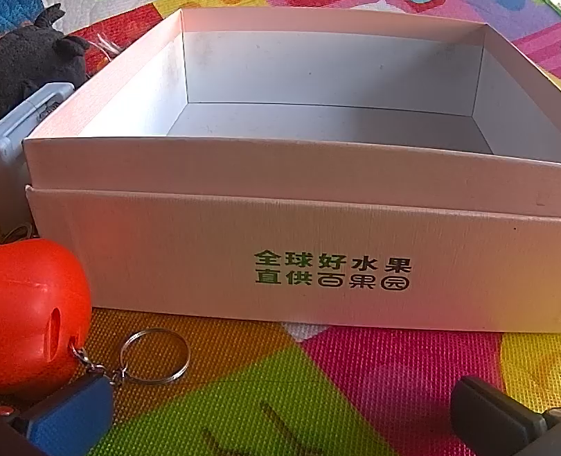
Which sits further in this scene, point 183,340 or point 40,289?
point 183,340

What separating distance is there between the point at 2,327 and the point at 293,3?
42.0cm

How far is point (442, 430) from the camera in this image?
0.139 meters

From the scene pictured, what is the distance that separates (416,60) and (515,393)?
22.2 cm

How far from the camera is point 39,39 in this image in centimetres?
26.7

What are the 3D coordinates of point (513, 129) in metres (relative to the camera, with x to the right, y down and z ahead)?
(0.121, -0.052, 0.247)

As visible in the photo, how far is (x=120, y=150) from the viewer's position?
14.3 cm

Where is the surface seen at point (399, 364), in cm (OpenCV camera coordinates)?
(3.9, 4.4, 16.0)

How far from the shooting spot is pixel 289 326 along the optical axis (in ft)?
0.573

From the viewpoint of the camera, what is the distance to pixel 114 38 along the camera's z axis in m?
0.425

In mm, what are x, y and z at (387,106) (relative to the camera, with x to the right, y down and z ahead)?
(69, -79, 323)

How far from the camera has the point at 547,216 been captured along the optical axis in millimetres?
141

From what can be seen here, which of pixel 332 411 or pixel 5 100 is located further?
pixel 5 100

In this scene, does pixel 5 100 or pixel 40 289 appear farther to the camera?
pixel 5 100

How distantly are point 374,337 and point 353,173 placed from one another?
6.1 centimetres

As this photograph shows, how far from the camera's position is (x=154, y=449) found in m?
0.134

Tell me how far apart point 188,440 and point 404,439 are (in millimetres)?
62

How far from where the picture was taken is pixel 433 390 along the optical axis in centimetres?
15.1

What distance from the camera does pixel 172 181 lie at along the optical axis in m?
0.147

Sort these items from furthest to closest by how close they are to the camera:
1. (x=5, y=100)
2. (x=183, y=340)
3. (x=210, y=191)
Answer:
1. (x=5, y=100)
2. (x=183, y=340)
3. (x=210, y=191)

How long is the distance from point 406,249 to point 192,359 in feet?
0.251

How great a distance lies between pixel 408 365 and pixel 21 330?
0.118 metres

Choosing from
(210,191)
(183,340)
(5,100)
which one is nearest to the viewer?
(210,191)
